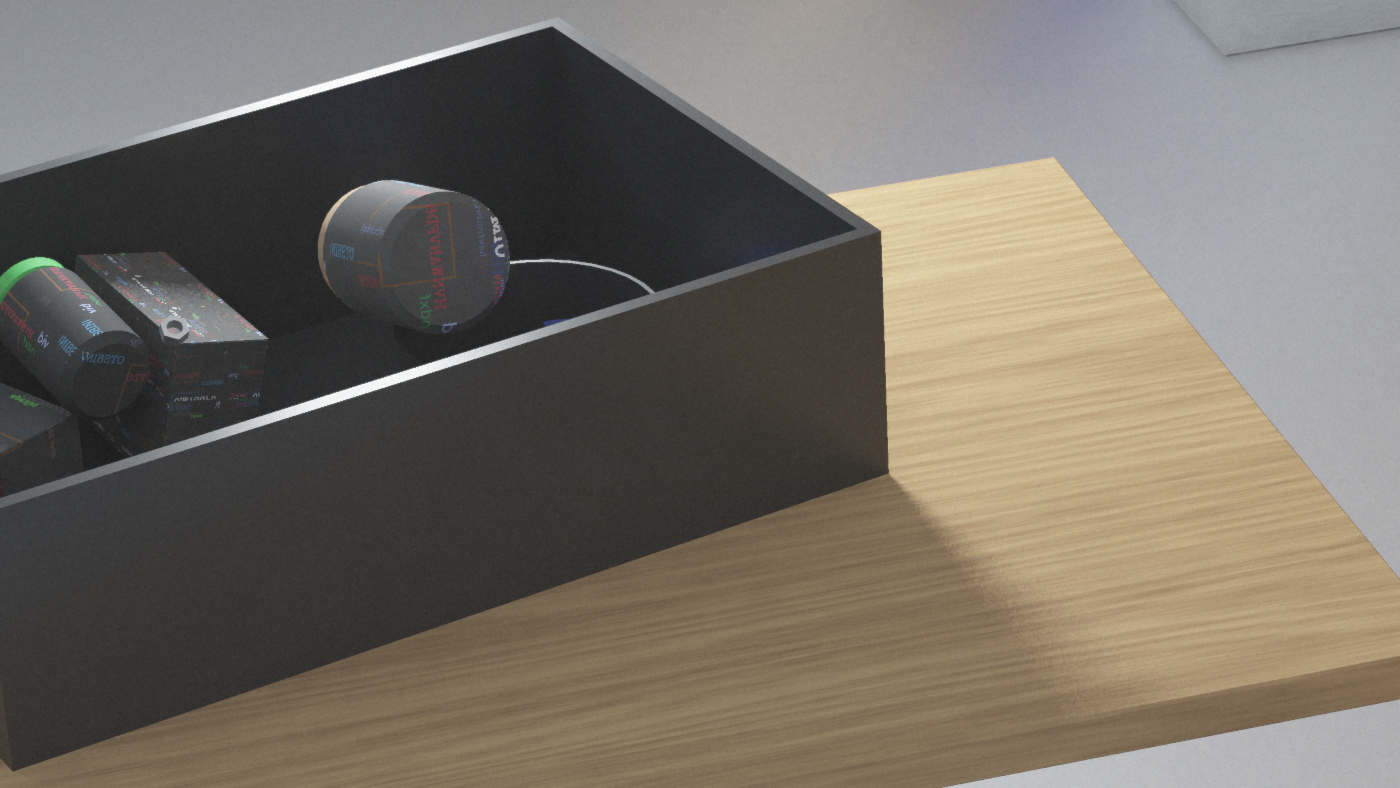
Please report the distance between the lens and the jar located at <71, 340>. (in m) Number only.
3.03

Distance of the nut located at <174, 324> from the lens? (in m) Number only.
3.06

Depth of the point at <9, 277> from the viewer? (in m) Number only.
3.09

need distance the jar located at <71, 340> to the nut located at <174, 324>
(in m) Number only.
0.07

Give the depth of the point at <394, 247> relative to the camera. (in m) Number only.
2.99

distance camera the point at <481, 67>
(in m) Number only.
3.29

